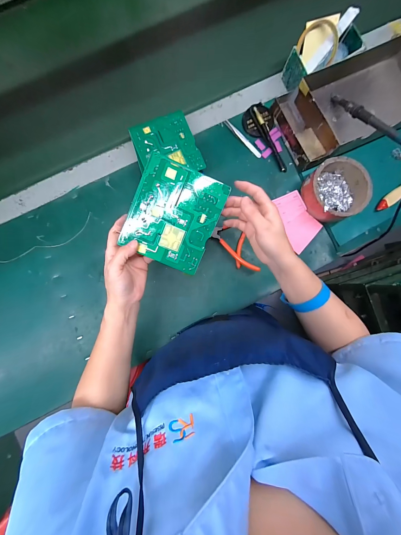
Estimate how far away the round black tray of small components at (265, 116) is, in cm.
49.3
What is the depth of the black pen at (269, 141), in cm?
49.0
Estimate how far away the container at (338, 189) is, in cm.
46.9
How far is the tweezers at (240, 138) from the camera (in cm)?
49.7
